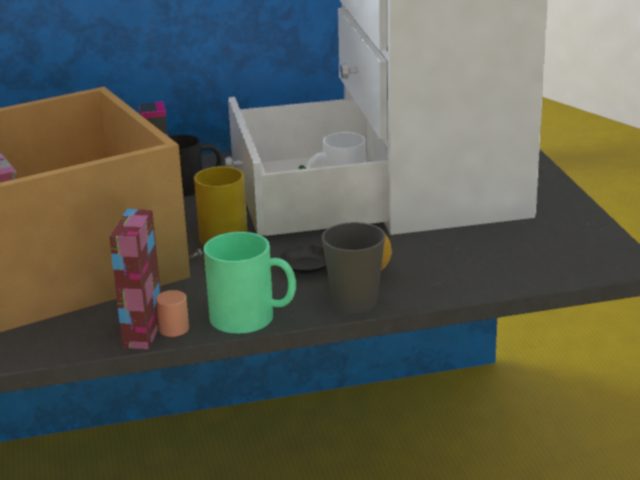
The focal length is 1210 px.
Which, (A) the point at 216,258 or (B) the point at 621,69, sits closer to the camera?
(A) the point at 216,258

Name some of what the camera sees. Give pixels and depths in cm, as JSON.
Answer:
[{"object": "cylinder", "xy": [172, 313], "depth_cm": 168.3}, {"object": "box", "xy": [136, 277], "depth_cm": 162.3}]

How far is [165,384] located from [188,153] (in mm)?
649

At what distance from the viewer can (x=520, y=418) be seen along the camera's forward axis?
8.289 feet

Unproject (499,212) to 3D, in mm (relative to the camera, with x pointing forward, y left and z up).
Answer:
(1987, -296, 45)

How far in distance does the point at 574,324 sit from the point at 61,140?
4.593 feet

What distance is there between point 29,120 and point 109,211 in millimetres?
292

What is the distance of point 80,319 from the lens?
5.748ft

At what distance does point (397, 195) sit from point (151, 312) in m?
0.472

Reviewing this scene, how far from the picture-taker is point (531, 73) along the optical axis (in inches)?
74.27

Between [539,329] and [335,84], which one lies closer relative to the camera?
[335,84]

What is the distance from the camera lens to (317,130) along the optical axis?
2.199 meters

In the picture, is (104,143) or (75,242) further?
(104,143)

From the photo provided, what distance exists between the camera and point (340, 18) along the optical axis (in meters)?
2.104

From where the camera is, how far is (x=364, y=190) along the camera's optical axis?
6.380 ft

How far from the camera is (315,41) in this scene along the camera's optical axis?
2283 mm

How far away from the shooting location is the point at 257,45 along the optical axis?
2.259 m

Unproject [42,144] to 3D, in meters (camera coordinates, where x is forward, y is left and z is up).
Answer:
(1.960, 0.451, 0.155)
